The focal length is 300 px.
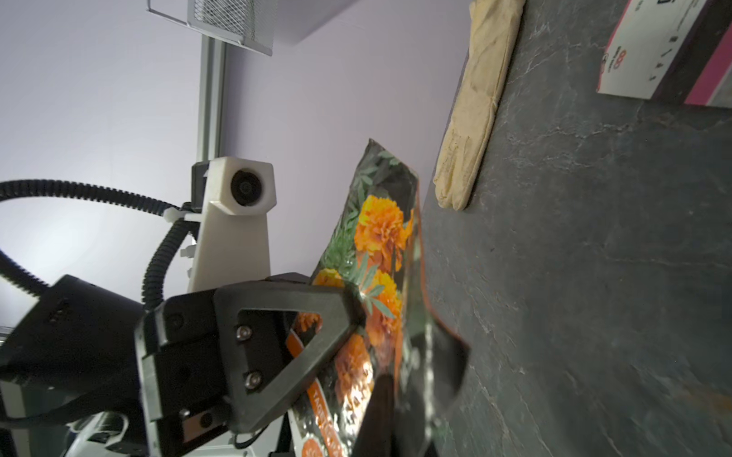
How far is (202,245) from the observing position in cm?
17.3

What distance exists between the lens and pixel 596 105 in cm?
16.7

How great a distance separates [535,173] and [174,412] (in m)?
0.25

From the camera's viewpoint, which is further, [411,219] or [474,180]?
[474,180]

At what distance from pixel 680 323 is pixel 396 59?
0.49 meters

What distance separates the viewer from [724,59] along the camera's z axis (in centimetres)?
10.5

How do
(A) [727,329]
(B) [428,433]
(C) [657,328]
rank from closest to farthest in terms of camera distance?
1. (B) [428,433]
2. (A) [727,329]
3. (C) [657,328]

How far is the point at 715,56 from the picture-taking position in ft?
0.36

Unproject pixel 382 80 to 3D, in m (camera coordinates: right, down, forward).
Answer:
(0.030, -0.233, 0.507)

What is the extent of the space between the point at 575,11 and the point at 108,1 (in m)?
0.61

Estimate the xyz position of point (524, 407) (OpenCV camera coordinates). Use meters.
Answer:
(0.098, 0.103, 0.182)

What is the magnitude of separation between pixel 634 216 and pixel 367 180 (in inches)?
4.99

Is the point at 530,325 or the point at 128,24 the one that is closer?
the point at 530,325

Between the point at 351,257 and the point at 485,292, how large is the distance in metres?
0.18

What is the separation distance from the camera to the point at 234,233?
18.3cm

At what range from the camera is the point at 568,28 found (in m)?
0.20

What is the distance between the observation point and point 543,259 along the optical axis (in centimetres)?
19.0

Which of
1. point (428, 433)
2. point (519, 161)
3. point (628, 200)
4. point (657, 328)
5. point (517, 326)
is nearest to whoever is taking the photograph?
point (428, 433)

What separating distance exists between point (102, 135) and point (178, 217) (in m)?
0.52

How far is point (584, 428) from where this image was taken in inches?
5.53

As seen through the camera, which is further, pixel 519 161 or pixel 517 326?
pixel 519 161

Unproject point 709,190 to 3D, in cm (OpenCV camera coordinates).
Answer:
(13.1, -1.3, 10.5)

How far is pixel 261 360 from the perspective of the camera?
153 millimetres
